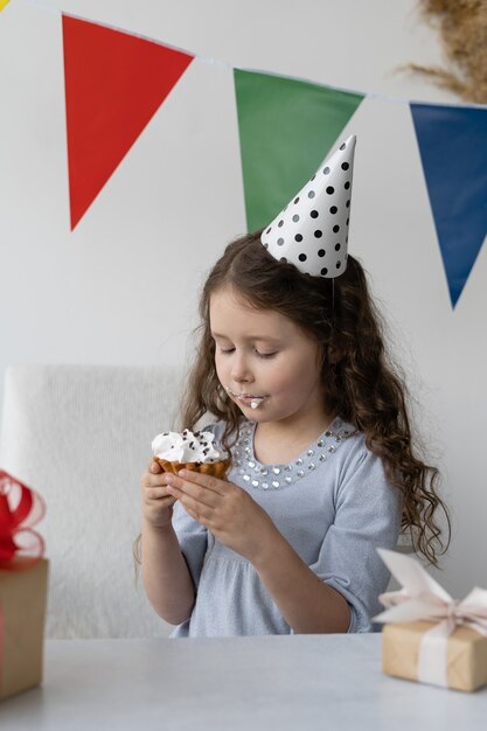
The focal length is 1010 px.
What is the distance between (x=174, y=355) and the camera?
6.90 ft

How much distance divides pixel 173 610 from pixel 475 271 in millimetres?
1114

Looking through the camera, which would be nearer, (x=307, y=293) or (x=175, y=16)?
(x=307, y=293)

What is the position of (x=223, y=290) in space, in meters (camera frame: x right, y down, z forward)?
(-0.03, -0.11, 1.43)

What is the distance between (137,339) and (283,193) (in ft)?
1.39

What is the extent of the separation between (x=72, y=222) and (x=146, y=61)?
35cm

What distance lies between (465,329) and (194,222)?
631 mm

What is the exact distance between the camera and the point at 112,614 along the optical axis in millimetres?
1812

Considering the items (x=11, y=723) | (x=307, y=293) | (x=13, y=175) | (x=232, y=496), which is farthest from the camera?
(x=13, y=175)

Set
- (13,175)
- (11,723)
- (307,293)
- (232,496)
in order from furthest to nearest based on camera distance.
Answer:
(13,175), (307,293), (232,496), (11,723)

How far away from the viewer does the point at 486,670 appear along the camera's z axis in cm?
77

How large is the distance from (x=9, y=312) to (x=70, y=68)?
49 centimetres

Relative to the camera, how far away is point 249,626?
1410 mm

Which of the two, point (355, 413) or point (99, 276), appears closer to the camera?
point (355, 413)

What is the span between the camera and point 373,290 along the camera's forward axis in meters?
2.15

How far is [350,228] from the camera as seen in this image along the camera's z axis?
85.0 inches

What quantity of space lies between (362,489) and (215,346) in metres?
0.39

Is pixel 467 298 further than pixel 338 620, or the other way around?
pixel 467 298

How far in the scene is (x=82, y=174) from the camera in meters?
2.02

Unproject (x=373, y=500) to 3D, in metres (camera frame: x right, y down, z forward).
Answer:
(0.18, 0.19, 1.41)

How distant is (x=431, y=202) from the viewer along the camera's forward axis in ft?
7.13

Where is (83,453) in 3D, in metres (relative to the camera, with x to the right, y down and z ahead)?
(-0.29, 0.16, 1.82)

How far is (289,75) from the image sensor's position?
215 cm
